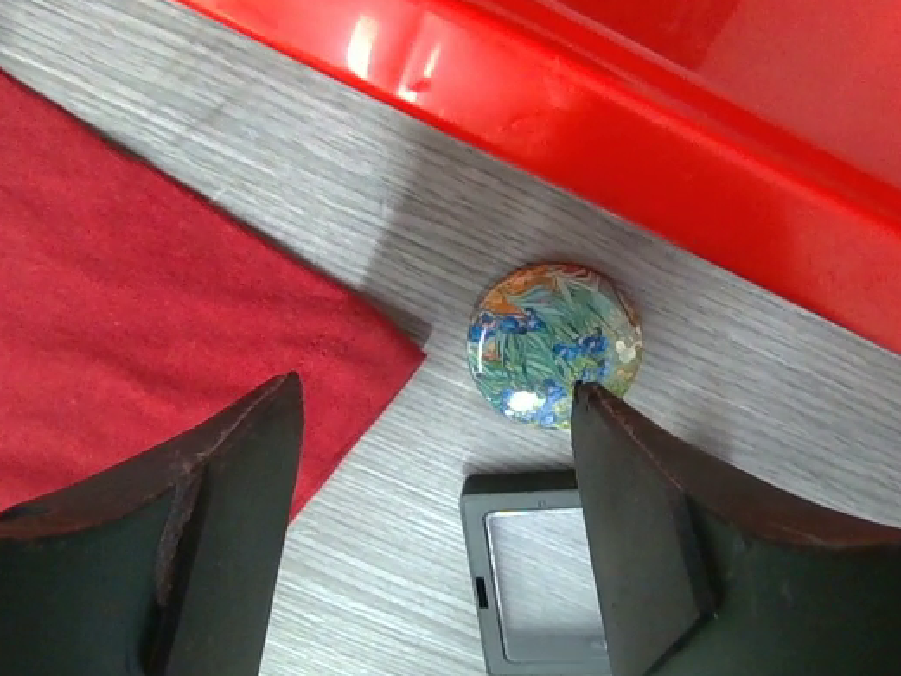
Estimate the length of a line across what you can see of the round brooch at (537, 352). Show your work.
Physical span ≈ 4.3 cm
Endpoints: (479, 390), (625, 297)
Span in pixels = sqrt((625 - 479)^2 + (390 - 297)^2) = 173 px
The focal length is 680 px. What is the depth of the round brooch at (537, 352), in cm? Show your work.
Depth = focal length * physical span / span in pixels = 680 * 4.3 / 173 = 16.9 cm
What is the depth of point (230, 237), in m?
0.169
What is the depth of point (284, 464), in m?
0.130
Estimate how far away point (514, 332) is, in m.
0.167
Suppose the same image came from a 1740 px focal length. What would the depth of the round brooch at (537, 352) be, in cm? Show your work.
Depth = focal length * physical span / span in pixels = 1740 * 4.3 / 173 = 43.2 cm
